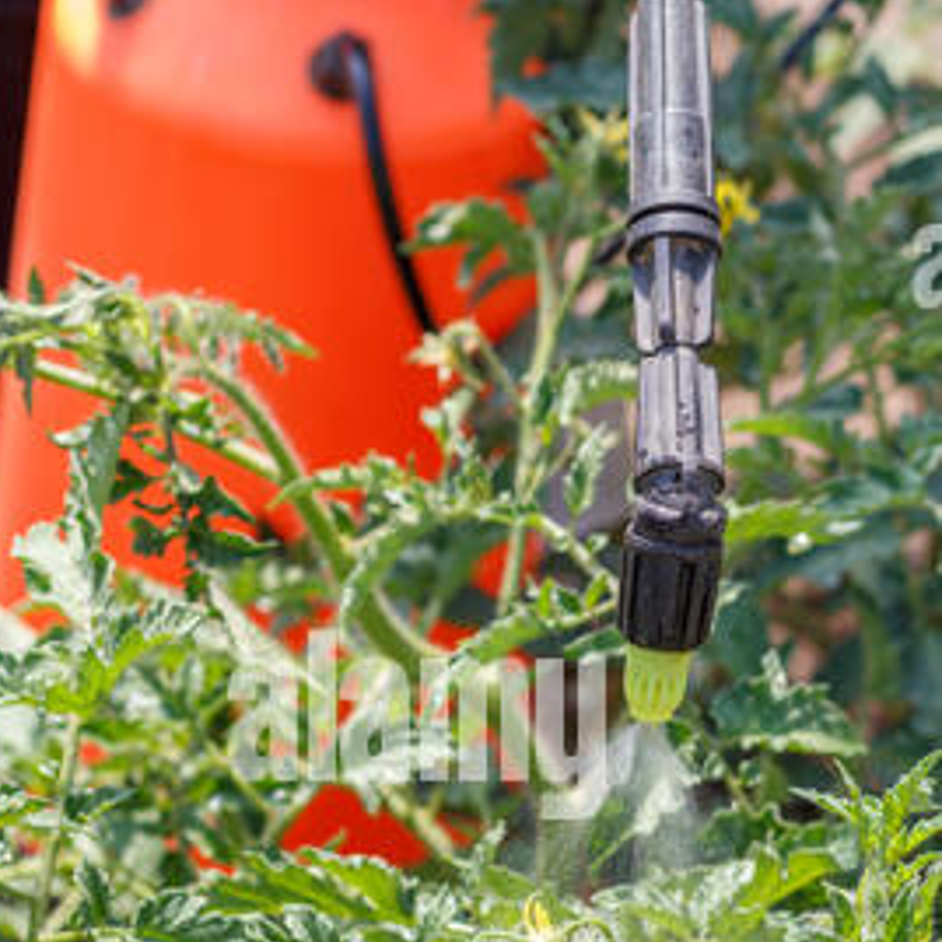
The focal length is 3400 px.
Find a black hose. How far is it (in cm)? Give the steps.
Position in the image: (362, 89)
Edge pixels: (337, 36), (428, 330)
Apparent size = √((428 - 337)² + (330 - 36)²) = 308 px
Real size ≈ 11.0 cm
Depth = focal length × real size / apparent size = 3400 × 11.0 / 308 = 121.4 cm
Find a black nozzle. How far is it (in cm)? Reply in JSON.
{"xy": [670, 334], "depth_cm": 74.3}
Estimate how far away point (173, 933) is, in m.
0.83
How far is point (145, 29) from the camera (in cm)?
123.8
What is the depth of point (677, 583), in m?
0.73
